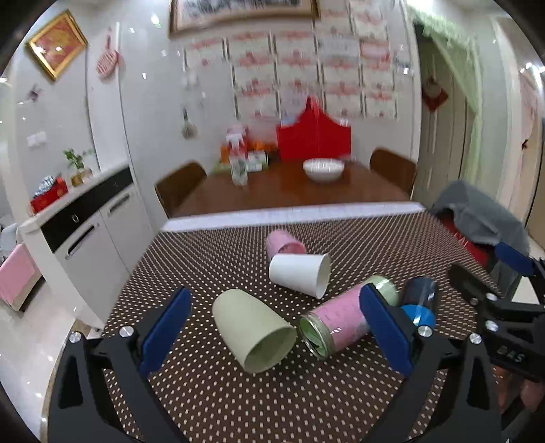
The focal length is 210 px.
(1) Am I right that the spot at pixel x=267, y=165 is closer to the camera than the small pink cup at x=284, y=243, or not? Return a boolean.
Solution: False
(2) Quick one: depth of the pale green cup at x=254, y=332 in centimeters? A rough figure will do.
Solution: The pale green cup at x=254, y=332 lies at roughly 21 cm from the camera.
(3) Give me the depth of the dotted tablecloth at x=211, y=392. Measure in centimeters. A rough figure will do.
Solution: In camera coordinates, the dotted tablecloth at x=211, y=392 has a depth of 21 cm.
(4) How far apart, point to point, are the white paper cup at x=300, y=274 and the small pink cup at x=284, y=243 in centimeters? A rough figure will do.
Solution: The actual distance between the white paper cup at x=300, y=274 and the small pink cup at x=284, y=243 is close to 8 cm.
(5) Is the camera more than 200 cm away from the spot at pixel x=325, y=70? Return a boolean.
Solution: False
